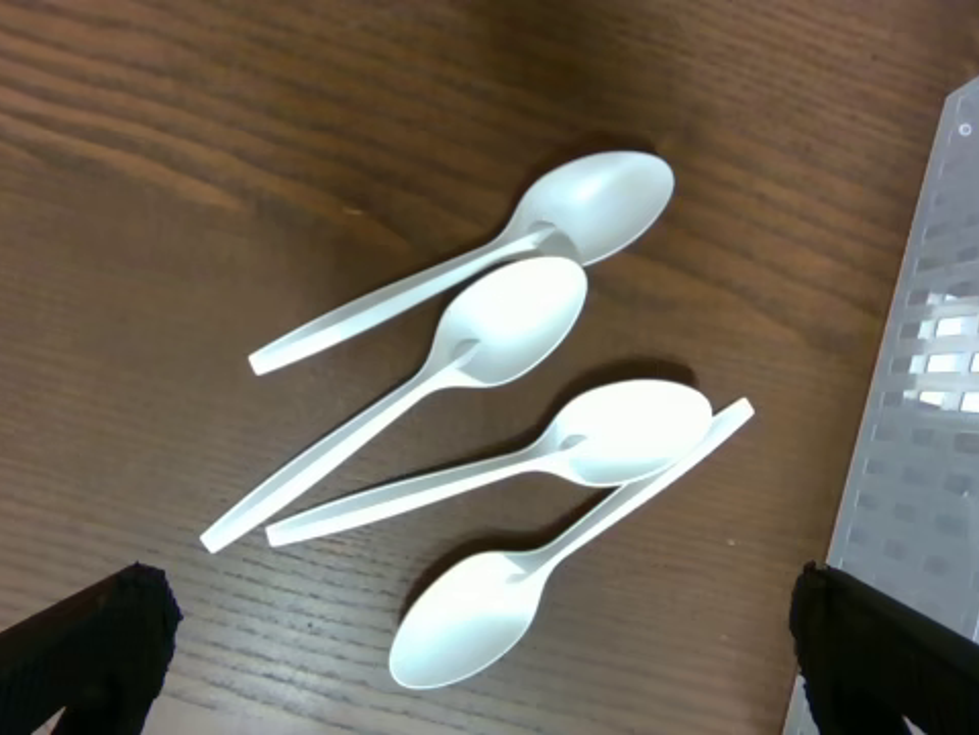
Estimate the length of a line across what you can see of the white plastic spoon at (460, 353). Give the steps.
Real size ≈ 15.0 cm
Edge pixels: (240, 500), (582, 273)
Size in the image = √((582 - 240)² + (500 - 273)²) = 410 px
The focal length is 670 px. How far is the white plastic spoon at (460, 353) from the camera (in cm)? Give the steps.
Distance = focal length × real size / size in the image = 670 × 15.0 / 410 = 24.5 cm
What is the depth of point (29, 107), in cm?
23.5
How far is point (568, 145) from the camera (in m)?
0.256
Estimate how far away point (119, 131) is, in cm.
23.8
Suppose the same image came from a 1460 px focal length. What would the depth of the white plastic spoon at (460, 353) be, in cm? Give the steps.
Distance = focal length × real size / size in the image = 1460 × 15.0 / 410 = 53.4 cm
